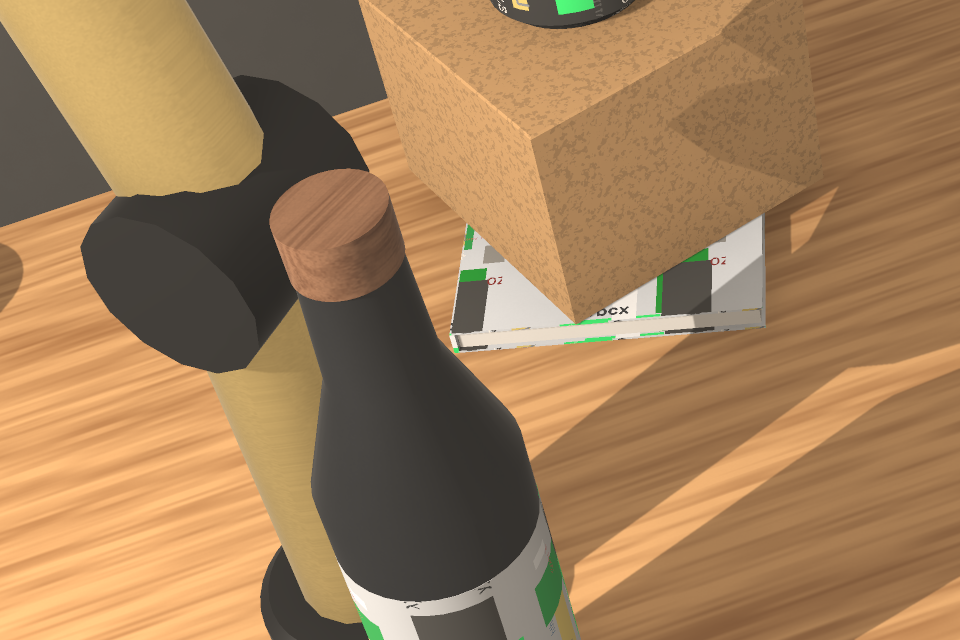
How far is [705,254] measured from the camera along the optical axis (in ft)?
2.528

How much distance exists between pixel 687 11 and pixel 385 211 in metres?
0.285

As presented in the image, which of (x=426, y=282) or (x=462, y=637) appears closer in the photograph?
(x=462, y=637)

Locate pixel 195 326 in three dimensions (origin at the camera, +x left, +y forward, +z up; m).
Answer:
(0.078, 0.541, -0.002)

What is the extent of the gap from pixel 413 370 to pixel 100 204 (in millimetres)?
425

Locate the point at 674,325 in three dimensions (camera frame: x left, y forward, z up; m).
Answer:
(-0.074, 0.757, -0.002)

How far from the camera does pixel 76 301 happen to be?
848 millimetres

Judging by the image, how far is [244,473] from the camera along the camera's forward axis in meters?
0.752

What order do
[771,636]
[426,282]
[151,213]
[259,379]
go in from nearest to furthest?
[151,213]
[259,379]
[771,636]
[426,282]

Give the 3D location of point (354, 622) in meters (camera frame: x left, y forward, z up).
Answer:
(0.041, 0.643, -0.098)

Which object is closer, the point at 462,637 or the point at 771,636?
the point at 462,637

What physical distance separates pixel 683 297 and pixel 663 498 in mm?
92

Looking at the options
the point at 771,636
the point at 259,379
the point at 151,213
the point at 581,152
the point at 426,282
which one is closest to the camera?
the point at 151,213

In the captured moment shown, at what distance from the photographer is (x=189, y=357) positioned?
55.4 cm

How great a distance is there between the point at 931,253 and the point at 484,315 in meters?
0.173

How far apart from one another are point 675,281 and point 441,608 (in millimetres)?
256

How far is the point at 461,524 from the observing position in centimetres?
52.3

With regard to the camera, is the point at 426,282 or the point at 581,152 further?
the point at 426,282

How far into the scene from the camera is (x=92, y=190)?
104.2 centimetres

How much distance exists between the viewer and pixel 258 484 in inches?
24.08

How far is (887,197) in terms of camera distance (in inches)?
31.03

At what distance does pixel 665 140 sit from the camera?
730mm

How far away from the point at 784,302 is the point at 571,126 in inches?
4.65
